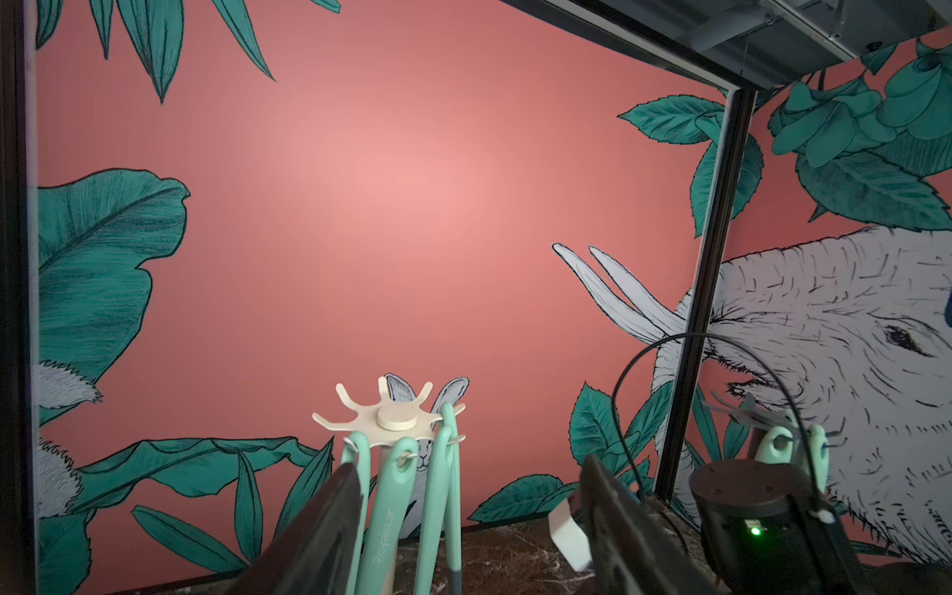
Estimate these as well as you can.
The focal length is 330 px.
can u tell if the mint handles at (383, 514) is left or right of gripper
left
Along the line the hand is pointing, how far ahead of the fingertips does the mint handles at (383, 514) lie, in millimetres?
around 53 mm
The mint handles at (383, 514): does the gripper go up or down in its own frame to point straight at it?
down
